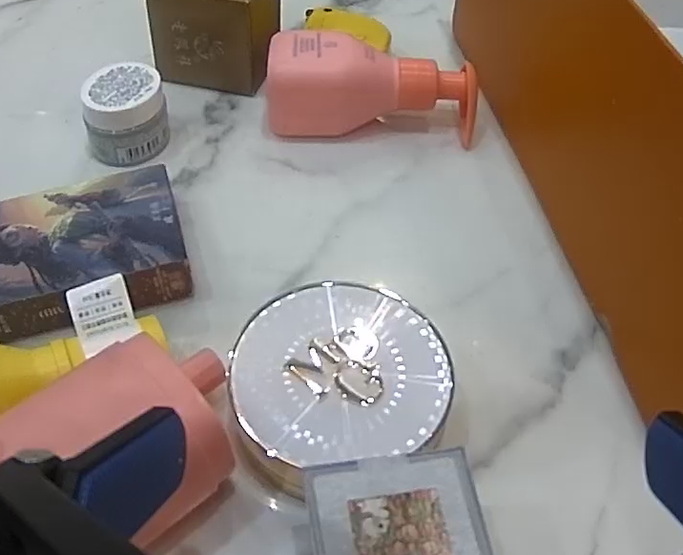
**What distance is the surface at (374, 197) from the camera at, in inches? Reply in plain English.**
The surface at (374, 197) has a depth from the camera of 12.7 inches.

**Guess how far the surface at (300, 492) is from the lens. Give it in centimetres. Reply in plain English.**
Measured from the camera, the surface at (300, 492) is 22.2 centimetres away.

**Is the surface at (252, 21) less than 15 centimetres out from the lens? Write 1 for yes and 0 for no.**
0

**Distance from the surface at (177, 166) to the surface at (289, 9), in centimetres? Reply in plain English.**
The real-world distance between the surface at (289, 9) and the surface at (177, 166) is approximately 15.3 centimetres.

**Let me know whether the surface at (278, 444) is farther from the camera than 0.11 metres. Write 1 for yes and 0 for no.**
1

